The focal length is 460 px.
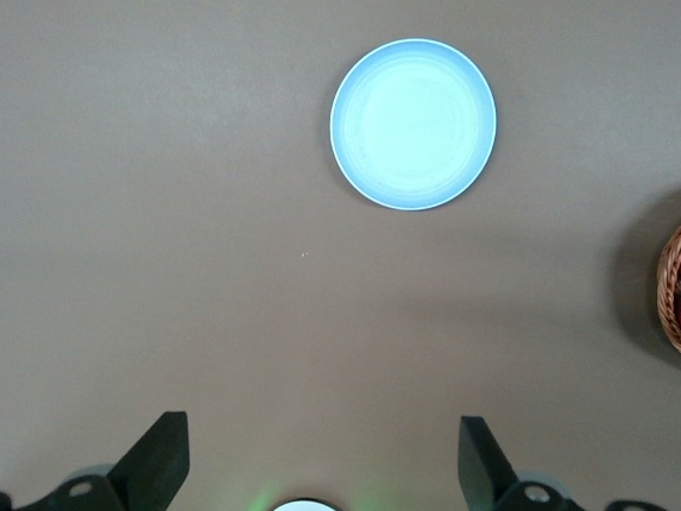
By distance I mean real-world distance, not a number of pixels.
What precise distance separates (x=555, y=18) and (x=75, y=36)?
0.587m

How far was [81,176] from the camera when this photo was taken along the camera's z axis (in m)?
0.625

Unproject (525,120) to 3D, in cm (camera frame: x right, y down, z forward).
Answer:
(23.0, -16.7, 56.8)

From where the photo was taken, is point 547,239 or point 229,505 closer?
point 547,239

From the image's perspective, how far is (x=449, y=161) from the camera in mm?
575

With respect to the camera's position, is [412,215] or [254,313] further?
[254,313]

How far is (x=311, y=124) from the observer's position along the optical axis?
58.8 centimetres

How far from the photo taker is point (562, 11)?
0.539 meters

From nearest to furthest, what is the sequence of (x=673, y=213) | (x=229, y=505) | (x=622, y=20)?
(x=622, y=20) → (x=673, y=213) → (x=229, y=505)

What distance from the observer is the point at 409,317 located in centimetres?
63.2

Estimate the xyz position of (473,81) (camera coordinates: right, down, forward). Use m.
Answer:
(0.158, -0.206, 0.546)

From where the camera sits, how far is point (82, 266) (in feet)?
2.140

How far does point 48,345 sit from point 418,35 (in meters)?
0.671

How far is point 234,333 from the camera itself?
2.154ft

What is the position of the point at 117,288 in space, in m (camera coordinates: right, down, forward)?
(-0.315, 0.047, 0.656)

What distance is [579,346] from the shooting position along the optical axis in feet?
2.046

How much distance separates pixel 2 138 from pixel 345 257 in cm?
47.9

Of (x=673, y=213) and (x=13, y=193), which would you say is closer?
(x=673, y=213)

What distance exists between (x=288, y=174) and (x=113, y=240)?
26.2 cm

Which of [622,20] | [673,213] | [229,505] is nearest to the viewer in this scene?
[622,20]

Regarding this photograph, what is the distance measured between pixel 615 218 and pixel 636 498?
0.430m

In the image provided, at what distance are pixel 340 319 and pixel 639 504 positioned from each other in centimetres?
54.8

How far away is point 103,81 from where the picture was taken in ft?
1.958
